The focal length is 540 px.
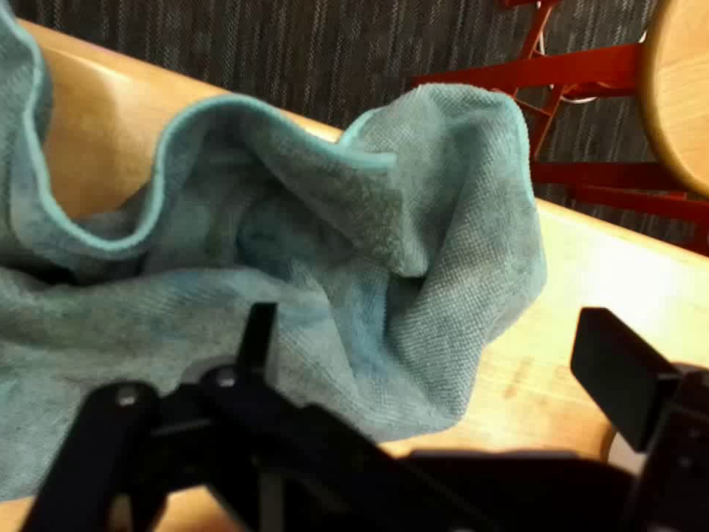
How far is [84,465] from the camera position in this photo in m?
0.085

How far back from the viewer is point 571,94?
4.230 feet

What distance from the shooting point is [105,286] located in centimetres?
18.8

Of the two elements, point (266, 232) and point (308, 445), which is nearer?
point (308, 445)

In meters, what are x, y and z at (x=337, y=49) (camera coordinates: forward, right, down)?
(1.108, -0.035, -0.443)

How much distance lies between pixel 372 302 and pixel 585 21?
1.283m

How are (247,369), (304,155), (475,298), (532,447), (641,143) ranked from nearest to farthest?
(247,369) → (304,155) → (475,298) → (532,447) → (641,143)

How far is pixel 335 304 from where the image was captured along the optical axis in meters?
0.225

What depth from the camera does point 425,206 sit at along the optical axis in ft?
0.713

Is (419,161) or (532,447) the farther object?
(532,447)

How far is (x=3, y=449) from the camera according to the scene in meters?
0.201

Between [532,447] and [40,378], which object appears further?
[532,447]

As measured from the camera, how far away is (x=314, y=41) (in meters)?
1.090

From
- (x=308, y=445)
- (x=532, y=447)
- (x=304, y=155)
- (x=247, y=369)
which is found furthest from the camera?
(x=532, y=447)

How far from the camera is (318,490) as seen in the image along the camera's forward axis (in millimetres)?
80

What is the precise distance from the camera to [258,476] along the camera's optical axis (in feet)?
0.316

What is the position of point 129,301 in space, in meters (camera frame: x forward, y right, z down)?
(0.188, -0.079, 0.012)

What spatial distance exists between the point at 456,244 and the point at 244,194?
8.4 cm

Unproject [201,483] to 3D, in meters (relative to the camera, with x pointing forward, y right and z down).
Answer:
(0.113, -0.032, 0.046)

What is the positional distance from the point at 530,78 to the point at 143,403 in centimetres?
85.6

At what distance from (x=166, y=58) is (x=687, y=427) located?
43.62 inches

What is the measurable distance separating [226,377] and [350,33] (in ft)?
3.654

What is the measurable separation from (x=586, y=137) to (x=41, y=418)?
142.5 cm
